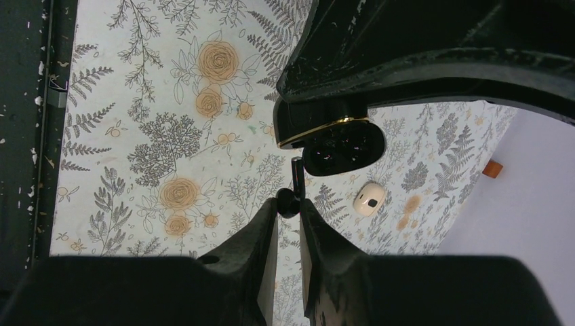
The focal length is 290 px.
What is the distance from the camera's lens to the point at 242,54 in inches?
11.46

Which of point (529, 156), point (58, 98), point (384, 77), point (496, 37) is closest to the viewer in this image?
point (496, 37)

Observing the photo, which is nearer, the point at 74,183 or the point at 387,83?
the point at 387,83

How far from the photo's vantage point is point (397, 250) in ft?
1.929

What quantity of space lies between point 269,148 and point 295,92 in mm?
218

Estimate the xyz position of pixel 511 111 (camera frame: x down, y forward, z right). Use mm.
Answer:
(-107, 562, 429)

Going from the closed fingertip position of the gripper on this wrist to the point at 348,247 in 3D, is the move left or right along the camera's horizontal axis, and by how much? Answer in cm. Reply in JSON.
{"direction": "right", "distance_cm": 1.7}

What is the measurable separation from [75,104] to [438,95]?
0.274 meters

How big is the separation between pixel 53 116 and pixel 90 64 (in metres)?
0.054

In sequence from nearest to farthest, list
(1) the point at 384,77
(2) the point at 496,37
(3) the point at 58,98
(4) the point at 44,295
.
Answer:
(4) the point at 44,295 < (2) the point at 496,37 < (1) the point at 384,77 < (3) the point at 58,98

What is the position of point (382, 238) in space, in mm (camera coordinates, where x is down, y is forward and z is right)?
(134, 545, 172)

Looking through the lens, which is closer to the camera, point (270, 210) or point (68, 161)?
point (270, 210)

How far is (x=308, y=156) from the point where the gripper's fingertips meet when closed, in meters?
0.027

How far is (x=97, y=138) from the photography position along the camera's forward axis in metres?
0.264

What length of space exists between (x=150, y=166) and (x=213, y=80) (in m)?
0.107

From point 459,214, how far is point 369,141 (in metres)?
0.613

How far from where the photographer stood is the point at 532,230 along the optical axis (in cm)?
54.8

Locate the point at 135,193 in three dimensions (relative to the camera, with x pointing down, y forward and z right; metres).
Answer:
(0.028, 0.301, -0.160)

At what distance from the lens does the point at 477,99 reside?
4.63 inches

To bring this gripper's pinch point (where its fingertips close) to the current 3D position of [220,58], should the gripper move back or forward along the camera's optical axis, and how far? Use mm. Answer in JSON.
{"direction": "forward", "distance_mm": 134}

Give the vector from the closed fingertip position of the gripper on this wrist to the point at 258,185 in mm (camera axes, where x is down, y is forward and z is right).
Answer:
(5, 216, -39)

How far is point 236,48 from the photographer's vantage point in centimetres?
28.6

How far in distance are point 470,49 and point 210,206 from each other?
31.6 centimetres

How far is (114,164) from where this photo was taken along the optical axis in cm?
28.0

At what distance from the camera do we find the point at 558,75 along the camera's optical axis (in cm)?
6.3

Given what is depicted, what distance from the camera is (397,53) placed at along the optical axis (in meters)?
0.097

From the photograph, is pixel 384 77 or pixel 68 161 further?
pixel 68 161
